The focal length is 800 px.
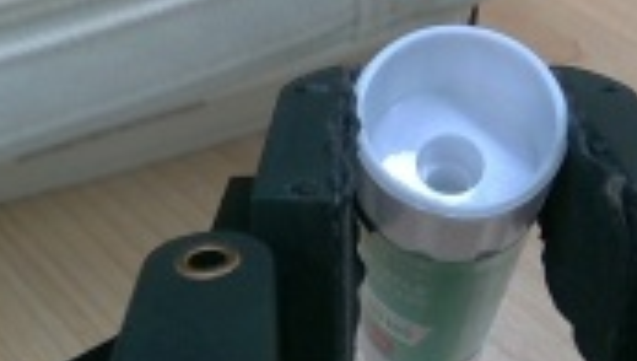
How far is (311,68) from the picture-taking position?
171mm

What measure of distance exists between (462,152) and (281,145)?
0.097ft

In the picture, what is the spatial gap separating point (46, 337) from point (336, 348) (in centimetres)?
15.7

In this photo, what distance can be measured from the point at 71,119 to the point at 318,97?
0.236 feet

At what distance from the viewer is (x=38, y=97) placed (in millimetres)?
147

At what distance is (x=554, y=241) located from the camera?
9.4 cm

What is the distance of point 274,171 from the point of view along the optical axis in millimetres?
81

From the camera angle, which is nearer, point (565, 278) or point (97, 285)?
point (565, 278)

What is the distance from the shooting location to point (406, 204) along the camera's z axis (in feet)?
0.297

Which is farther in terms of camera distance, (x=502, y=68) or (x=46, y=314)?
(x=46, y=314)

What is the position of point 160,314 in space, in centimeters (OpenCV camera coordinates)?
(-1.2, 1.0, 6.6)

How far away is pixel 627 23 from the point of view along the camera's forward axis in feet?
0.855

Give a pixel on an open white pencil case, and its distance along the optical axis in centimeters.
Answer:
(27, 53), 14.0 centimeters

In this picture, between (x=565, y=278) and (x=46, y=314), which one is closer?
(x=565, y=278)

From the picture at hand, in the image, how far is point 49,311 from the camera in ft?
0.733

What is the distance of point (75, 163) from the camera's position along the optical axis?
8.95 inches

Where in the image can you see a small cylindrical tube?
[443, 197]

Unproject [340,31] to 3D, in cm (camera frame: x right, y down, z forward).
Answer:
(0.5, -3.1, 16.3)

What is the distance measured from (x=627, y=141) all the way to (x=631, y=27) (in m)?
0.197
